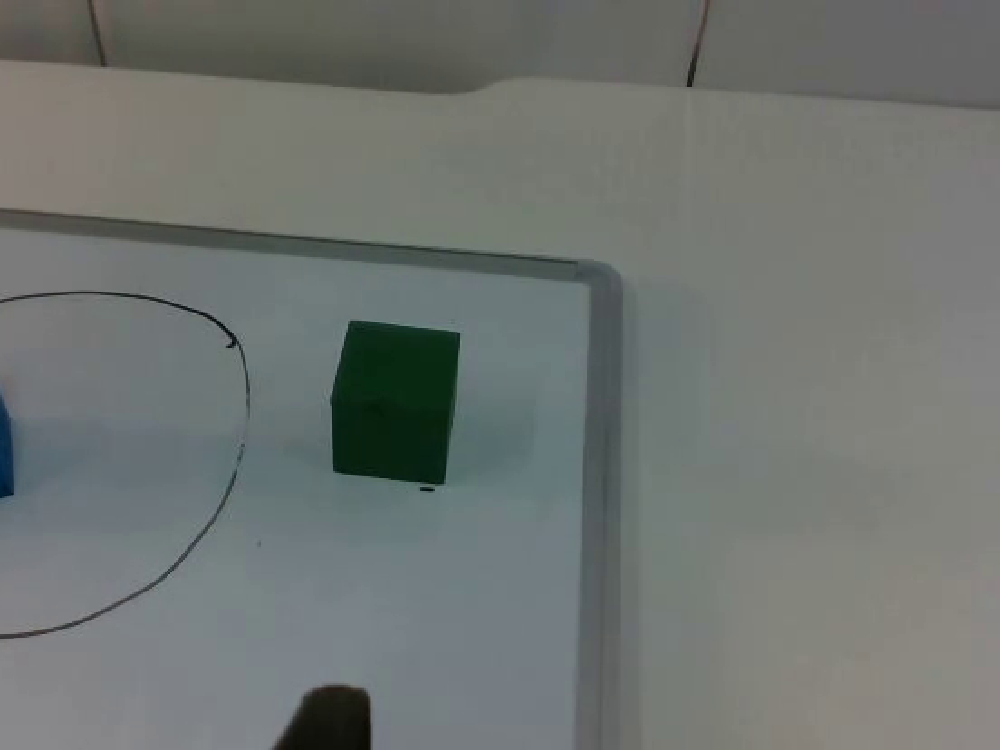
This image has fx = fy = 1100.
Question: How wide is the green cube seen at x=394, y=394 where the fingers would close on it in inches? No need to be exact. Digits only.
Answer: 2

